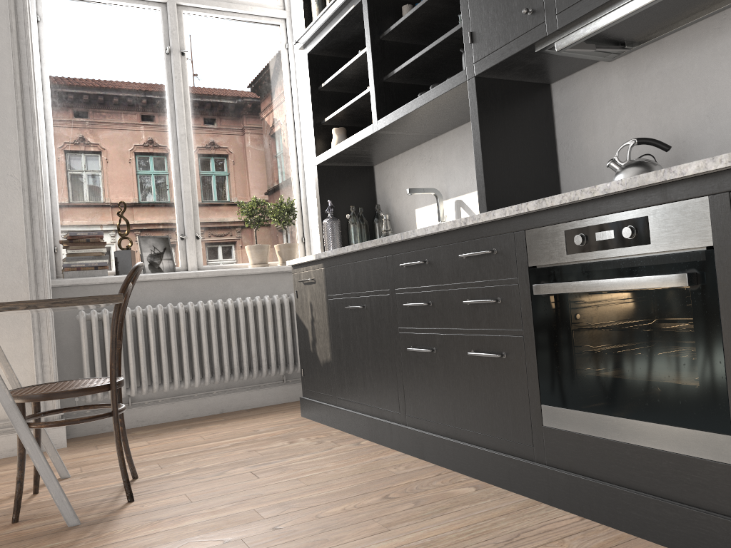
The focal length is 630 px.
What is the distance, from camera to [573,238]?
6.04 ft

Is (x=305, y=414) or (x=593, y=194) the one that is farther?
(x=305, y=414)

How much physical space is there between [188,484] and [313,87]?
2486 mm

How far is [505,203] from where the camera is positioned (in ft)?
8.32

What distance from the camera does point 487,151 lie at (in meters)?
2.51

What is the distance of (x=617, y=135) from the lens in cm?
241

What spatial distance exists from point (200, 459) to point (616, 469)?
193 centimetres

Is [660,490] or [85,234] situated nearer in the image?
[660,490]

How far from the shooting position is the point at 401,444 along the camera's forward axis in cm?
278

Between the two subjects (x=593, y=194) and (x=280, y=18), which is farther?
(x=280, y=18)

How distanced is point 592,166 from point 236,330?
2635mm

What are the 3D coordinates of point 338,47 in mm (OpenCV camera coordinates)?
(-164, -1423, 3881)

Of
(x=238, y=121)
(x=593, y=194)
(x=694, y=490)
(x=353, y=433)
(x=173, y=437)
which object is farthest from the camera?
(x=238, y=121)

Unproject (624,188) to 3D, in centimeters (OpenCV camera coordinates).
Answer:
(67, -23, 163)

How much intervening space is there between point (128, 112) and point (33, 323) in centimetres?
161

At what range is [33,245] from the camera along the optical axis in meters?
3.51

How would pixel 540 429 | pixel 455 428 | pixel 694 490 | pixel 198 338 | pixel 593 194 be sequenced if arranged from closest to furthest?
pixel 694 490, pixel 593 194, pixel 540 429, pixel 455 428, pixel 198 338

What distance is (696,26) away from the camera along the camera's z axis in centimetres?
211

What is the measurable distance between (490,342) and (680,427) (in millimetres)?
743

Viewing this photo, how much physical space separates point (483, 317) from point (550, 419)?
0.43m

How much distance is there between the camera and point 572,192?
1791mm

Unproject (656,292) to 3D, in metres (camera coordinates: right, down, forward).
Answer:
(0.74, 0.03, 1.61)

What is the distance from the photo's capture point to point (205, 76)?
454cm
